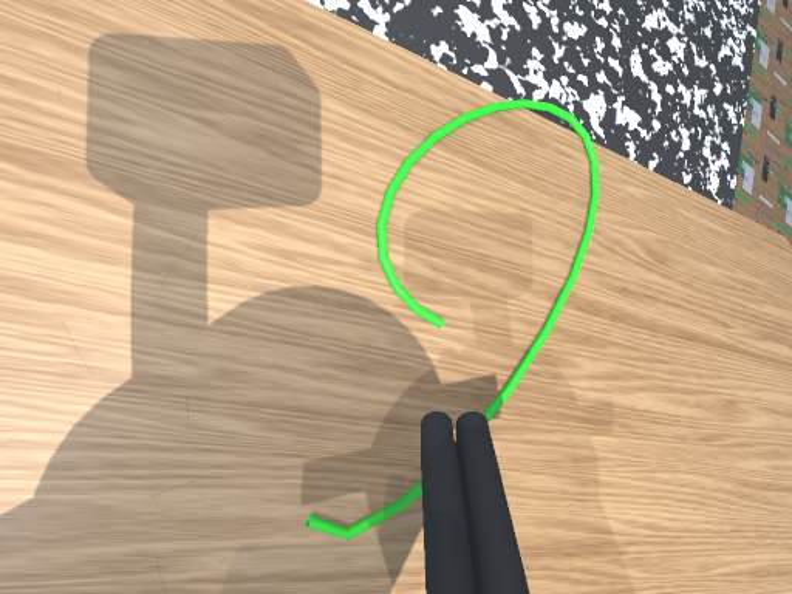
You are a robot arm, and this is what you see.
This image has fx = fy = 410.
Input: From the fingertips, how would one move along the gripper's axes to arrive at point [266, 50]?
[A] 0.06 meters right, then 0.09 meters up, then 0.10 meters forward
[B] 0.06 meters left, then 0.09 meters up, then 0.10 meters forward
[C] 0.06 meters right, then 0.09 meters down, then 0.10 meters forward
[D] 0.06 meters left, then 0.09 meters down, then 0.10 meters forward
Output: B
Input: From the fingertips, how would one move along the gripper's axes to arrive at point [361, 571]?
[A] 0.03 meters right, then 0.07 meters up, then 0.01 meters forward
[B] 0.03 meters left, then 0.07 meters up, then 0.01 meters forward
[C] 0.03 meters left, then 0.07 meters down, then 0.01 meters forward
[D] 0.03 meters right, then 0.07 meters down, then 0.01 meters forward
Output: C
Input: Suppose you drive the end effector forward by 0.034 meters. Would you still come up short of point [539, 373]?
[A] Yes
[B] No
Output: A
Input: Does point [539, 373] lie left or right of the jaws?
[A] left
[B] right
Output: B
